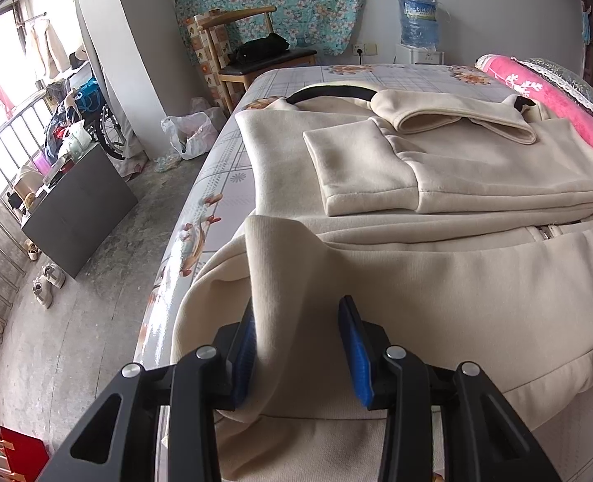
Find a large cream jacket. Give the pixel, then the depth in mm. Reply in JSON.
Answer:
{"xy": [442, 181], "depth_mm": 146}

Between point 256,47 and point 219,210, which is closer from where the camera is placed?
point 219,210

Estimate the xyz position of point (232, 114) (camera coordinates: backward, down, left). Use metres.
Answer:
(-0.366, -0.204, 0.103)

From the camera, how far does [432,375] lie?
0.07 m

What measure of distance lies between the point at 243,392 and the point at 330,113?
0.858ft

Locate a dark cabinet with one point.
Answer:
(78,206)

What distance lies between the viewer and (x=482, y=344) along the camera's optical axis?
3.66 inches

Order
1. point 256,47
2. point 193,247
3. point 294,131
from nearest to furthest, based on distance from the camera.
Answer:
point 193,247
point 294,131
point 256,47

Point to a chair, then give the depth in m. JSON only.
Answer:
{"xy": [274, 59], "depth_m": 0.898}

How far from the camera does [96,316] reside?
73.6 cm

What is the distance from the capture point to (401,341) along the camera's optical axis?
10.7 centimetres

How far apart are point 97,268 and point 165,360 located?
112.5 centimetres

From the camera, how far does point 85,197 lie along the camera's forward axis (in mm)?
851

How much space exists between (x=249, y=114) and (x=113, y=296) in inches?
36.11

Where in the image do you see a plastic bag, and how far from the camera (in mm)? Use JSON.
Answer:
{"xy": [189, 136], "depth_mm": 1211}

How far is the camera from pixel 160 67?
3.406 ft

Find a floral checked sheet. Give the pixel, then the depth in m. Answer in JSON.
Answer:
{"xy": [222, 181], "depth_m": 0.228}

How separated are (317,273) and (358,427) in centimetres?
7.3

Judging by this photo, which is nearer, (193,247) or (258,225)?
(258,225)

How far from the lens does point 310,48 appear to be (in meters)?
1.31

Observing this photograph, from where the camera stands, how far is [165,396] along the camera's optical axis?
61mm

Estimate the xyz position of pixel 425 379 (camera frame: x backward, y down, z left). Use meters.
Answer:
(-0.061, 0.041, -0.039)
